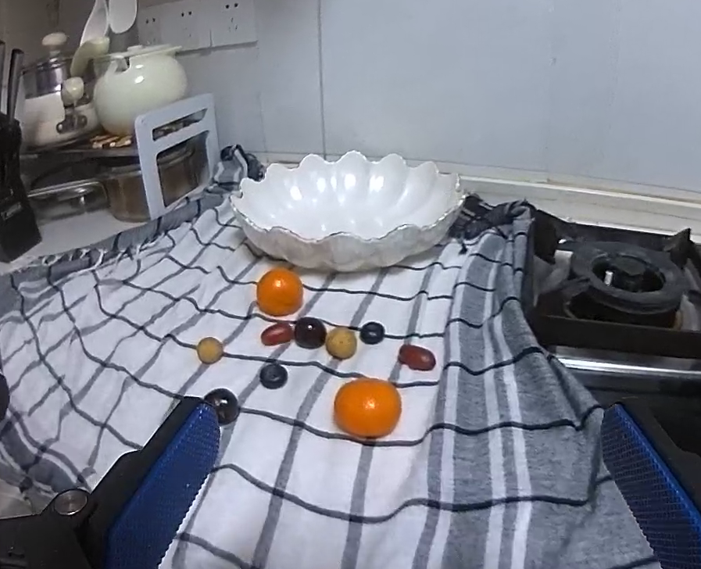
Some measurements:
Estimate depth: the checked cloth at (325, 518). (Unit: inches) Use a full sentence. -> The distance from the camera to the checked cloth at (325, 518) is 10.6 inches.
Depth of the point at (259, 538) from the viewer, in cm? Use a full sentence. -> The camera is separated from the point at (259, 538) by 25.7 centimeters.
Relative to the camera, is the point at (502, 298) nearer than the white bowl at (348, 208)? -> yes
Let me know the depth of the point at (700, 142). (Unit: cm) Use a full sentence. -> The point at (700, 142) appears at a camera distance of 51.8 centimeters.
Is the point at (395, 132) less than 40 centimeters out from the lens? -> no
